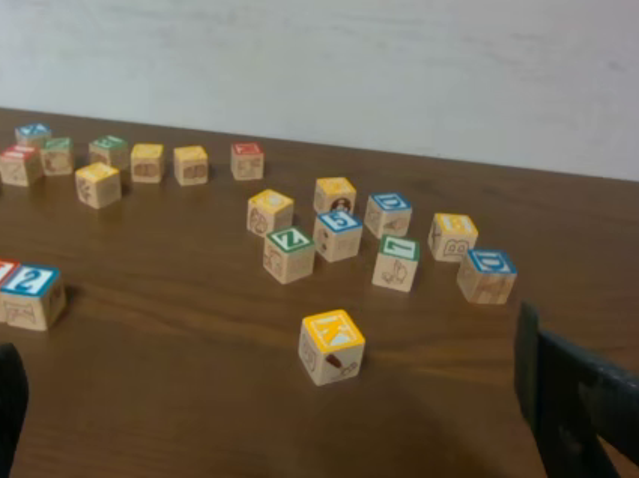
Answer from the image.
fingertips to the green-edged block at pixel (397, 247) along approach axis - 26.2 centimetres.
the yellow block at pixel (334, 332) left-right relation to gripper - Right.
gripper lateral delta to the green-edged block at pixel (397, 247) - 10.5 centimetres right.
the yellow block at pixel (334, 332) along-axis offset from the jaw tips - 16.7 centimetres.
